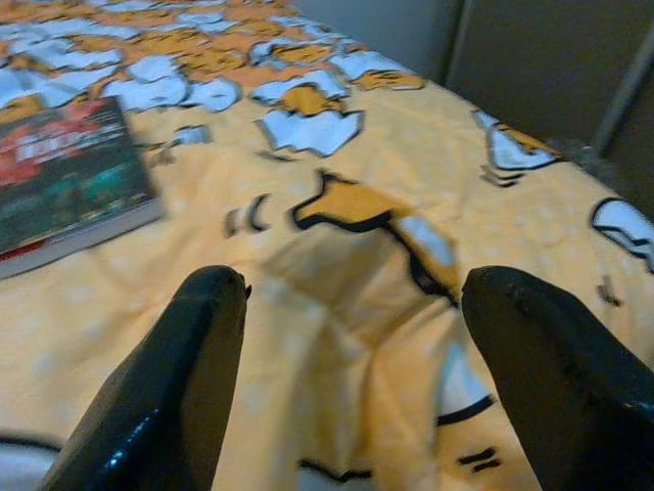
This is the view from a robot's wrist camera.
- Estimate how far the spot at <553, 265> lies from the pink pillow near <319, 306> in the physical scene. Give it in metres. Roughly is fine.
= no pink pillow visible
- Can you measure the spot at <597, 158> to the spot at <294, 249> in metres? Roughly is fine.
= 1.06
- What's the range from the camera to the spot at <28, 405> in metres? Roughly is fine.
= 0.20
